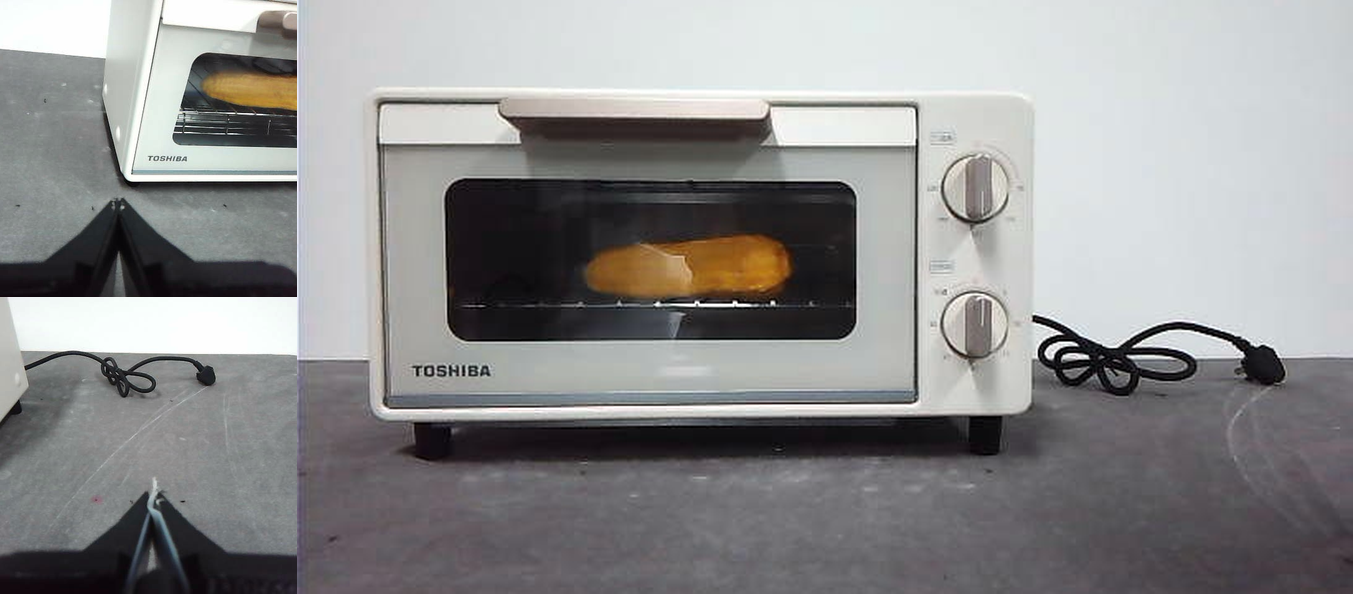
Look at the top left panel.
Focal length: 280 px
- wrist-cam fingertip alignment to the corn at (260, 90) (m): right 0.126; up 0.032
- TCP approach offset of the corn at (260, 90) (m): 0.152
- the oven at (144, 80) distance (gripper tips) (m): 0.137
